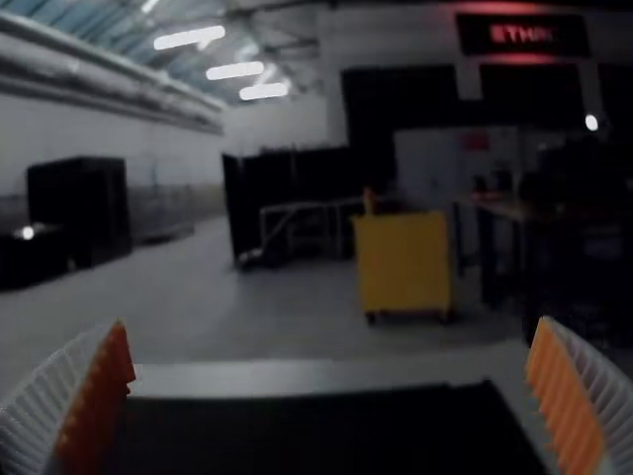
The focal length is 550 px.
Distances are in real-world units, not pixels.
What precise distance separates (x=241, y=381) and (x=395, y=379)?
31.0 cm

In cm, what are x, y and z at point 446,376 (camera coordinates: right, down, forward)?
(23.8, 24.7, 101.5)

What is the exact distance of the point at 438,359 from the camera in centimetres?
111.7

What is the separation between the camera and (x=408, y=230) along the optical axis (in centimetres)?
362.7

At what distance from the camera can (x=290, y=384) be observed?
3.449 ft

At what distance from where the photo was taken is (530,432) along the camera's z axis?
726 mm

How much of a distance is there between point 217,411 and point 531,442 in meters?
0.547

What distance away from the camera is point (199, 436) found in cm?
82.3

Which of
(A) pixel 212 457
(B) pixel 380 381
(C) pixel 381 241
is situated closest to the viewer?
(A) pixel 212 457

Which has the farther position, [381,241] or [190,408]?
[381,241]

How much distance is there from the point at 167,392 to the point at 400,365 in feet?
1.588

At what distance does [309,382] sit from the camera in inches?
41.70

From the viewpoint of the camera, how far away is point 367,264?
3.748 metres

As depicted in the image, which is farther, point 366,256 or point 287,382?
point 366,256

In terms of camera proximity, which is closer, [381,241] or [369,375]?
[369,375]

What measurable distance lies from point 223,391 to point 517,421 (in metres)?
0.566

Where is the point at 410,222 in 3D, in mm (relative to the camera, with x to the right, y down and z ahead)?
(580, -183, 3621)

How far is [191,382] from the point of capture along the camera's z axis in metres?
1.091

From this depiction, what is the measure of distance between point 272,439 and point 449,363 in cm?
44.7

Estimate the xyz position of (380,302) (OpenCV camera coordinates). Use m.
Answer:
(0.388, 0.365, 3.765)

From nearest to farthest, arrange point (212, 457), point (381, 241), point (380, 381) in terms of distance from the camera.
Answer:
point (212, 457) → point (380, 381) → point (381, 241)

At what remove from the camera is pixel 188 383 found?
1085 millimetres

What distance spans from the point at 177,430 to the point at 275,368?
0.342 meters
